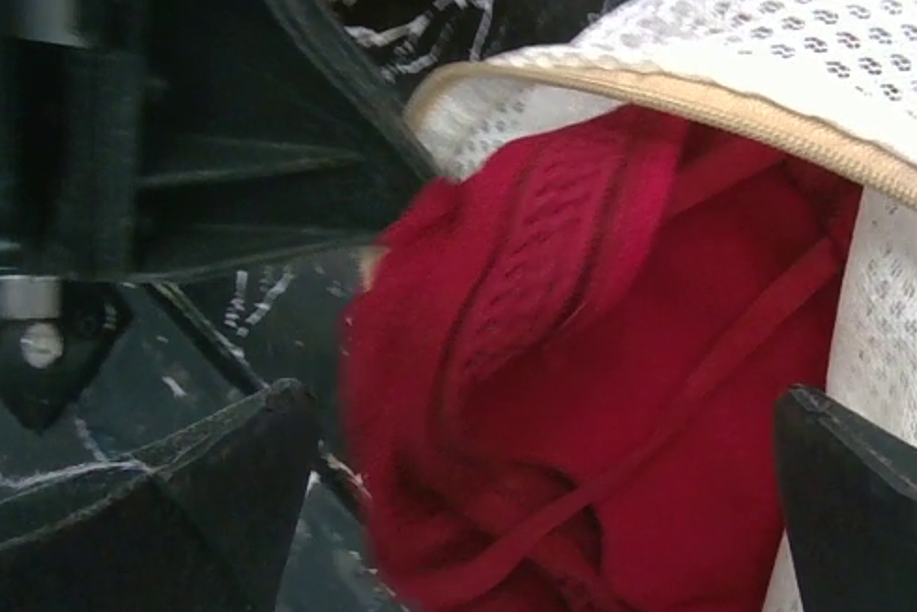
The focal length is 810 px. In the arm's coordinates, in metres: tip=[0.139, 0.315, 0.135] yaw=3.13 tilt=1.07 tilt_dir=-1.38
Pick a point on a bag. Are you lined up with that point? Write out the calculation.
Bag: at (841, 43)
Spot straight below the gripper: (563, 402)
Gap right in the picture ~ 0.056 m
Gap up in the picture ~ 0.057 m
Picture right, in the arm's axes = (cos(yaw), sin(yaw)) = (cos(3.13), sin(3.13)) = (-1.000, 0.012)
Picture up, in the arm's axes = (-sin(yaw), cos(yaw)) = (-0.012, -1.000)
Move = gap right * picture right + gap up * picture up = 0.056 * (-1.000, 0.012) + 0.057 * (-0.012, -1.000) = (-0.057, -0.056) m
Target = tip + move = (0.139, 0.315) + (-0.057, -0.056) = (0.082, 0.259) m
Length of the move = sqrt((-0.057)**2 + (-0.056)**2) = 0.080 m
Lined up (within 0.02 m)? 0.080 >= 0.02, so no
